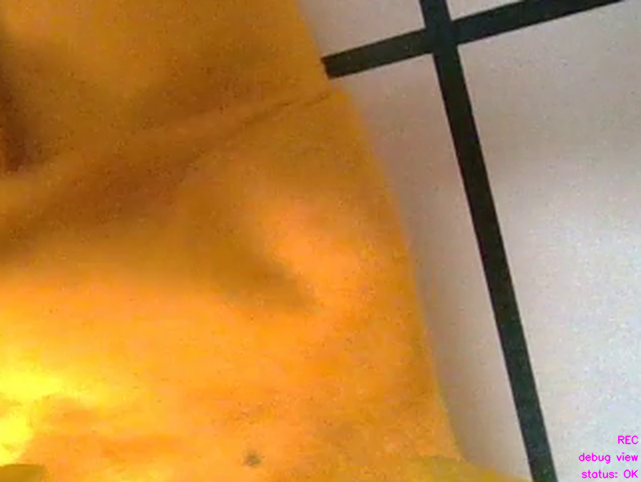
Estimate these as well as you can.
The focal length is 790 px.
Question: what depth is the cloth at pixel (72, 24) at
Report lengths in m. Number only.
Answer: 0.135

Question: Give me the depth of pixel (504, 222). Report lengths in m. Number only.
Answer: 0.128

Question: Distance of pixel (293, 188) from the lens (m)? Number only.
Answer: 0.128

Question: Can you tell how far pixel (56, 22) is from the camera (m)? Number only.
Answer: 0.135

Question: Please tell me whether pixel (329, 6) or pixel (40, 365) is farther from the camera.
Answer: pixel (40, 365)

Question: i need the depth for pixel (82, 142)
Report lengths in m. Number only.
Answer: 0.138

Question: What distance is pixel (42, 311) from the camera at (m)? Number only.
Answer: 0.140

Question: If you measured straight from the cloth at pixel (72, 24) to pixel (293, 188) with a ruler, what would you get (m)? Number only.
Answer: 0.050

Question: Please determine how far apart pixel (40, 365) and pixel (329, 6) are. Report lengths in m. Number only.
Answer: 0.086

